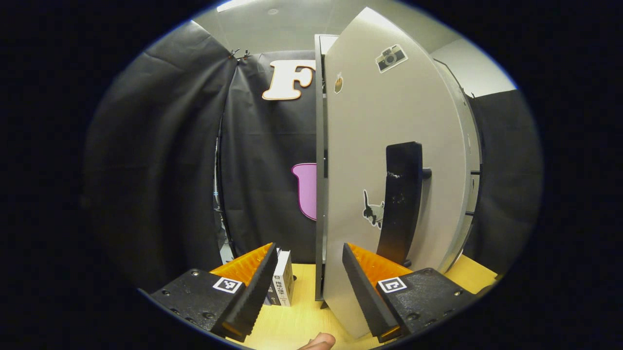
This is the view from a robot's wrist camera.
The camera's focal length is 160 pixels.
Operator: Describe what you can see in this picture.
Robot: Two black and orange gripper fingers reach toward a pale cabinet-like door with a black handle and stickers, with black sheets and decorative letters behind it.
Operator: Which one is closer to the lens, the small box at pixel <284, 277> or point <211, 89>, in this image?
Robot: the small box at pixel <284, 277>
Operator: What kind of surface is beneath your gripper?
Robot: A light, wood-coloured surface.
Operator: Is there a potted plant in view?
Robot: No, there is no potted plant in view.
